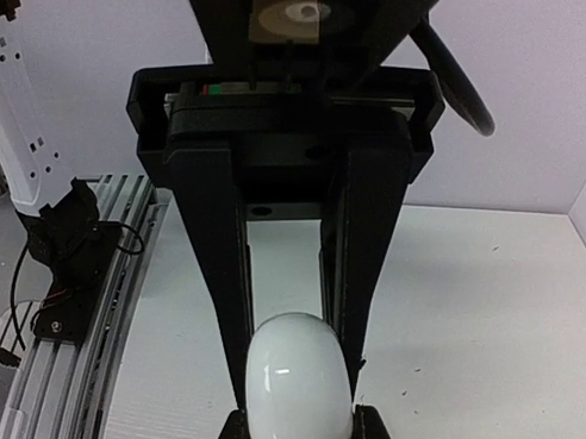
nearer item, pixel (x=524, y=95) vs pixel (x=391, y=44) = pixel (x=391, y=44)
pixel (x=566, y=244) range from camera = 594 millimeters
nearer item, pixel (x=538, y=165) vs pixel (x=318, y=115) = pixel (x=318, y=115)
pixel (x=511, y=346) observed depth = 454 millimeters
